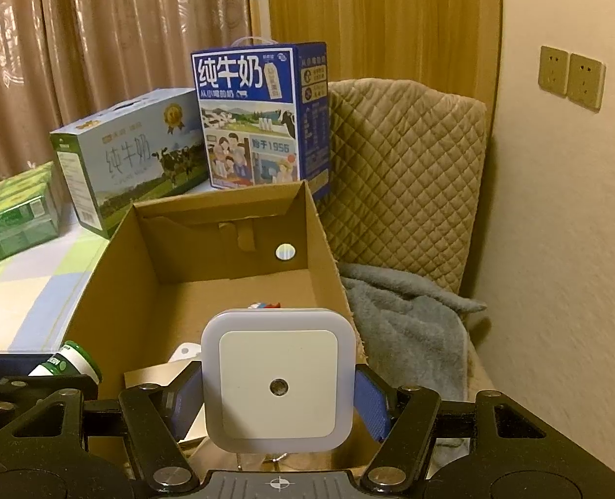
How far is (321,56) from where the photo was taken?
20.60 inches

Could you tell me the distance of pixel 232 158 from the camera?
0.65 metres

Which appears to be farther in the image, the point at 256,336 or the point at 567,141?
the point at 567,141

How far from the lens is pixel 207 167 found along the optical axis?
0.74m

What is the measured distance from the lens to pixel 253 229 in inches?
17.39

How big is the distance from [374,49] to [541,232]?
0.49 meters

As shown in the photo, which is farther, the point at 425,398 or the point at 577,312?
the point at 577,312

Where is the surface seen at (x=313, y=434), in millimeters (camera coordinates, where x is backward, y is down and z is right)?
(-124, 68, 3)

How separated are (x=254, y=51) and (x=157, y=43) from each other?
3.388 ft

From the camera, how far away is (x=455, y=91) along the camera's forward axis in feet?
2.29

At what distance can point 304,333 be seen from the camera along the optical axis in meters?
0.13

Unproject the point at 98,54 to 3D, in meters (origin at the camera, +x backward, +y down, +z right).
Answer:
(-1.176, -0.839, -0.835)

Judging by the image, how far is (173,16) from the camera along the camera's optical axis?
115.4cm

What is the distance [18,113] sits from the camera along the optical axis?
1206mm

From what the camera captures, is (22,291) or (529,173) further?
(529,173)

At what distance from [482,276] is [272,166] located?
61.8 cm

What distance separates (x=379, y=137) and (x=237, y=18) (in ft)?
3.21

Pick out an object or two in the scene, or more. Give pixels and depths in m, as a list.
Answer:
- square white night light (277,384): 0.128 m
